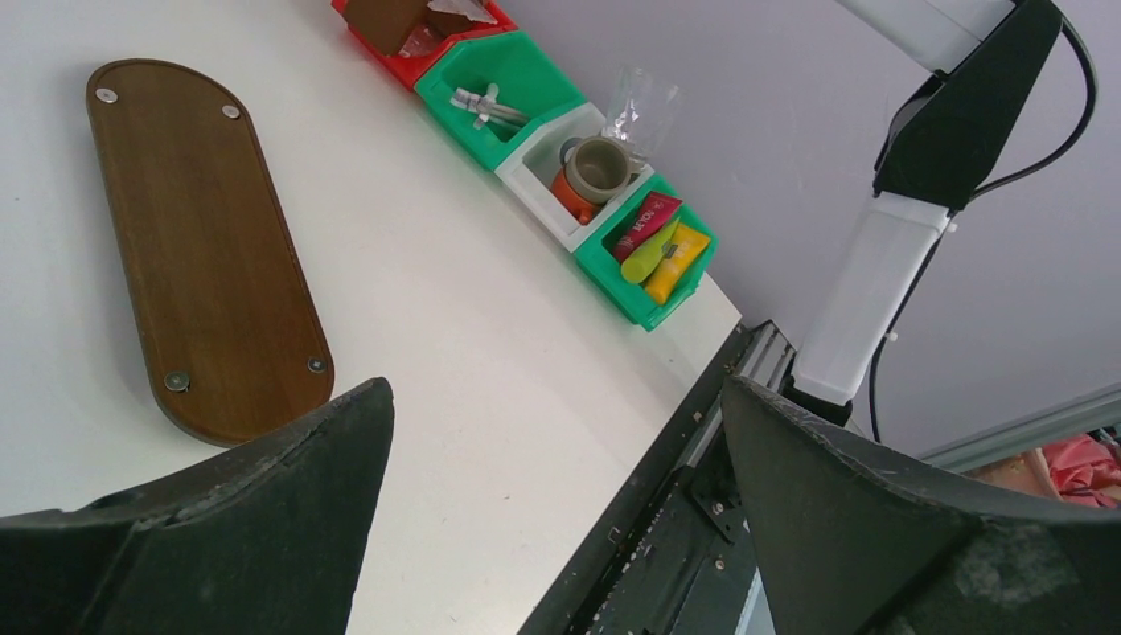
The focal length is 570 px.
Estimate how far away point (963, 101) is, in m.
0.37
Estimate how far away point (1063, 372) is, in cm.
71.2
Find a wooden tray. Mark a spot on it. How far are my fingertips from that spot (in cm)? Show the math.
Where the fingertips would meet: at (557, 387), depth ≈ 14.9 cm
Wooden tray: at (228, 320), depth ≈ 35.3 cm
Ahead = object depth − fingertip depth = 35.3 − 14.9 = 20.4 cm
Right of the fingertips ≈ -20.8 cm
Down from the fingertips ≈ -1.7 cm
Distance = √(ahead² + right² + down²) = √(20.4² + (-20.8)² + (-1.7)²) = 29.2 cm
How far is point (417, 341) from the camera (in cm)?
46.3
